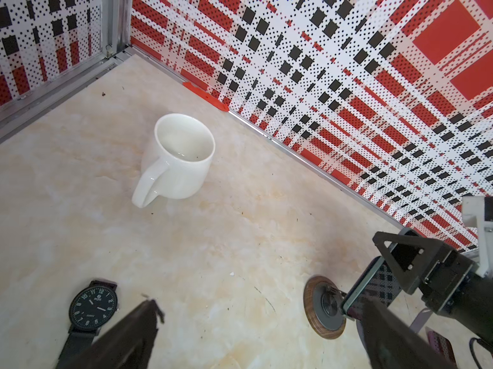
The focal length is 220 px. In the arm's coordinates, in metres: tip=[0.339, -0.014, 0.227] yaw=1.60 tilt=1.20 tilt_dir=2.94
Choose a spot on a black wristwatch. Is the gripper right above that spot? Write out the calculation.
Black wristwatch: at (93, 307)
Where the gripper would land: (159, 348)
Offset right in the picture ≈ -0.075 m
Offset up in the picture ≈ 0.030 m
Picture right, in the arm's axes = (cos(yaw), sin(yaw)) = (cos(1.60), sin(1.60)) = (-0.029, 1.000)
Picture up, in the arm's axes = (-sin(yaw), cos(yaw)) = (-1.000, -0.029)
Move = offset right × picture right + offset up × picture up = -0.075 × (-0.029, 1.000) + 0.030 × (-1.000, -0.029) = (-0.028, -0.076) m
Target = tip + move = (0.339, -0.014) + (-0.028, -0.076) = (0.311, -0.090) m
Distance to move = √((-0.028)² + (-0.076)²) = 0.081 m
Lined up (within 0.02 m)? 0.081 ≥ 0.02, so no
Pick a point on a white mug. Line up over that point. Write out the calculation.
White mug: at (192, 138)
Where the gripper would land: (159, 348)
Offset right in the picture ≈ -0.031 m, ignoring height (the point only appears right of the landing spot because of the viewpoint)
Offset up in the picture ≈ 0.243 m
Picture right, in the arm's axes = (cos(yaw), sin(yaw)) = (cos(1.60), sin(1.60)) = (-0.029, 1.000)
Picture up, in the arm's axes = (-sin(yaw), cos(yaw)) = (-1.000, -0.029)
Move = offset right × picture right + offset up × picture up = -0.031 × (-0.029, 1.000) + 0.243 × (-1.000, -0.029) = (-0.242, -0.038) m
Target = tip + move = (0.339, -0.014) + (-0.242, -0.038) = (0.097, -0.052) m
Distance to move = √((-0.242)² + (-0.038)²) = 0.245 m
Lined up before the move (within 0.02 m)? 0.245 ≥ 0.02, so no
